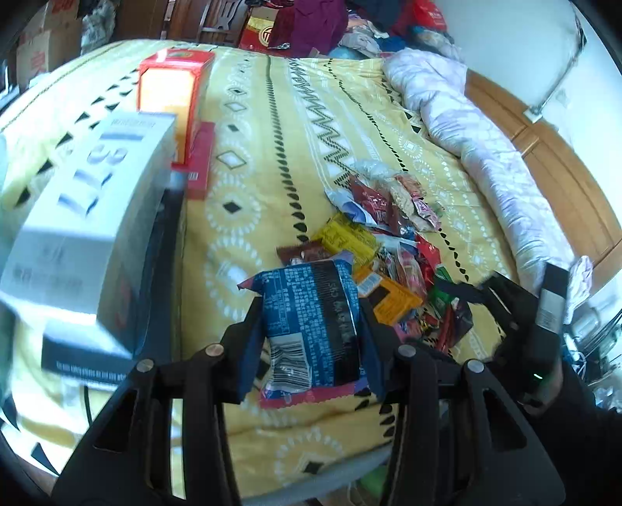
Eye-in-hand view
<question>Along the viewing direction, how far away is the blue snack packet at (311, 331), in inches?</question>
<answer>The range from the camera to the blue snack packet at (311, 331) is 4.0 in.</answer>
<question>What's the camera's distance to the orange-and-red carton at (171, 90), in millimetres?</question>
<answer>The orange-and-red carton at (171, 90) sits 181 mm from the camera.</answer>
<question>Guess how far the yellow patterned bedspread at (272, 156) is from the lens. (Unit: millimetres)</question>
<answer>The distance from the camera to the yellow patterned bedspread at (272, 156) is 384 mm.</answer>
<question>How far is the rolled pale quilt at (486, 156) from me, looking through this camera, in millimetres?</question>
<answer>Along the camera's viewing axis, the rolled pale quilt at (486, 156) is 541 mm out.</answer>
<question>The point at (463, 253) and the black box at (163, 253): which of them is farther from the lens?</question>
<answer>Between the point at (463, 253) and the black box at (163, 253), the object deeper in the scene is the point at (463, 253).</answer>
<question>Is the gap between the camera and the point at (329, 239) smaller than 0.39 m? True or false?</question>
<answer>true</answer>
